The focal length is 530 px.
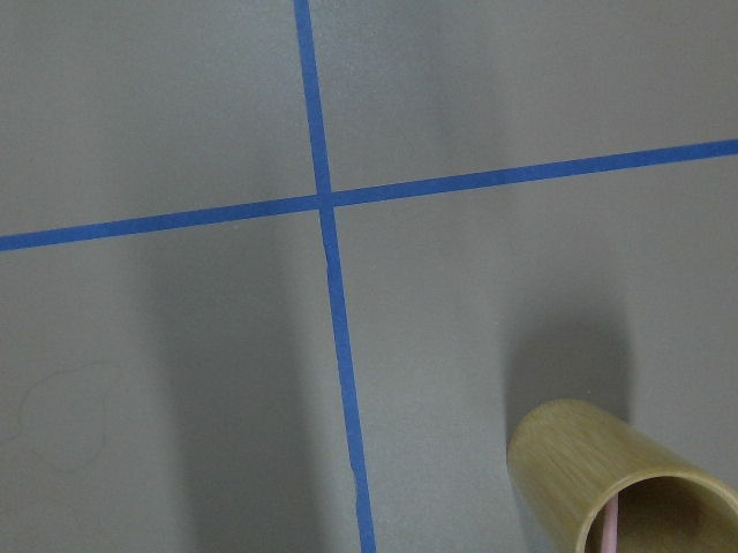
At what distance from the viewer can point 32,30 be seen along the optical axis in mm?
360

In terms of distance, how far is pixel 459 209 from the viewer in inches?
13.90

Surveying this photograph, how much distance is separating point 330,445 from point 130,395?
0.458 feet

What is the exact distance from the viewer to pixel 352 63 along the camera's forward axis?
0.354m

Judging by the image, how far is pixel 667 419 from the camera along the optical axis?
351 millimetres

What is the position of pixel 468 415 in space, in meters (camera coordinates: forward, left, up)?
(0.355, -0.065, -0.094)

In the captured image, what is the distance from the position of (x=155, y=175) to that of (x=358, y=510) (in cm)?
26.4

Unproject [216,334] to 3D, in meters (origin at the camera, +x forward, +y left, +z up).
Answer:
(0.359, 0.104, -0.040)

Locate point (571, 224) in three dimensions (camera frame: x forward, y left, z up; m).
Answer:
(0.351, -0.132, 0.033)

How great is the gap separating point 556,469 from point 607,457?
0.031 meters

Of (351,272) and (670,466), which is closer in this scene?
(670,466)

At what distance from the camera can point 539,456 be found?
0.298m

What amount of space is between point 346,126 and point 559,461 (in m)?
0.239

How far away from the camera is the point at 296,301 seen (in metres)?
0.357

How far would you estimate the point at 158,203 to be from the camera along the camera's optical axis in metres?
0.359

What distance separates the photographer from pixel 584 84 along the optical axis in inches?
13.74

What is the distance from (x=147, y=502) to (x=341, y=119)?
29.1cm

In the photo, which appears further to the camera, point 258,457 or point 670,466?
point 258,457

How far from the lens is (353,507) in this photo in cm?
35.8

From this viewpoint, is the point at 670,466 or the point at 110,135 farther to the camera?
the point at 110,135

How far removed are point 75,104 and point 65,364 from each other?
0.581 ft
